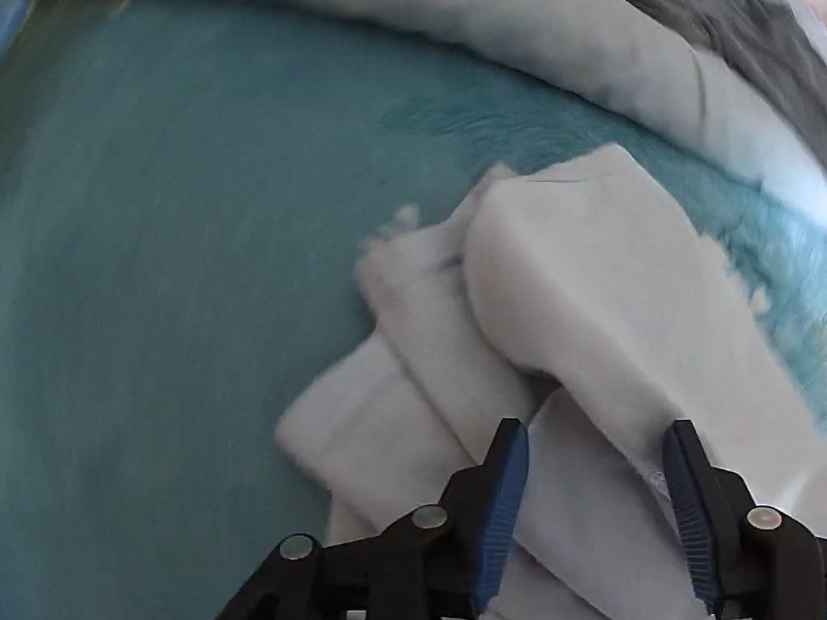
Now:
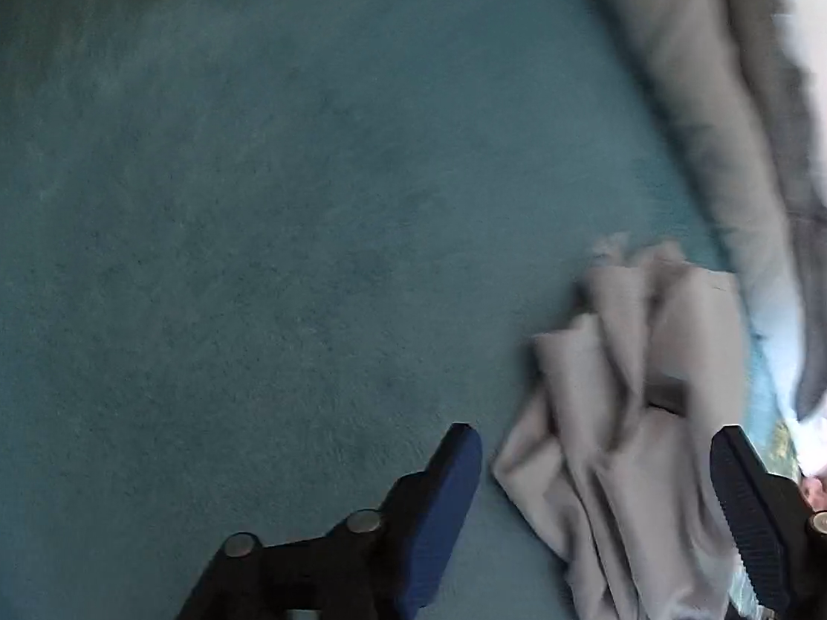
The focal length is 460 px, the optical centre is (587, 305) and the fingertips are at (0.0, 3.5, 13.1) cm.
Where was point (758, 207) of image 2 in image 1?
[615, 47]
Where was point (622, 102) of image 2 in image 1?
[343, 67]
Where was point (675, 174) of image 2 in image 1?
[483, 80]
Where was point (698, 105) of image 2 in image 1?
out of view
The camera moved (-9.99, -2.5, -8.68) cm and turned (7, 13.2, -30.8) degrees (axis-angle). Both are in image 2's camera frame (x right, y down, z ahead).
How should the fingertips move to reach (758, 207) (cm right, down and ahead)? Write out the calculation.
Same point in image 1: (615, 47)
Lens distortion: significant, but it mostly cancels in the depth
Without the rotation = (615, 47) rotated by (-7, -13.2, 30.8) degrees = (620, 138)
Shift in x = 620 - 758 = -138 px
Pixels from centre = 620 - 587 = 33 px
Depth = (focal length * move right - pixels from centre * move ahead) / shift = (460 * (-9.99) - 33 * (-8.68)) / (-138) = (-4595.4 - (-286.44)) / (-138) = -4308.96 / (-138) = 31.2 cm
Right of the camera ~ 12.4 cm
Down from the camera ~ -7.1 cm
Offset = (right, down, depth) - fingertips = (12.4, -7.1, 31.2) - (0.0, 3.5, 13.1) = (12.4, -10.6, 18.1) cm
Between the fingers? no
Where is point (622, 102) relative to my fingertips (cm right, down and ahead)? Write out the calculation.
Same point in image 1: (343, 67)
Lens distortion: too large to triangulate
Depth by eye ~ 23.3 cm
Right of the camera ~ 1.9 cm
Down from the camera ~ -11.1 cm
Offset = (right, down, depth) - fingertips = (1.9, -11.1, 23.3) - (0.0, 3.5, 13.1) = (1.9, -14.6, 10.2) cm
Between the fingers? no
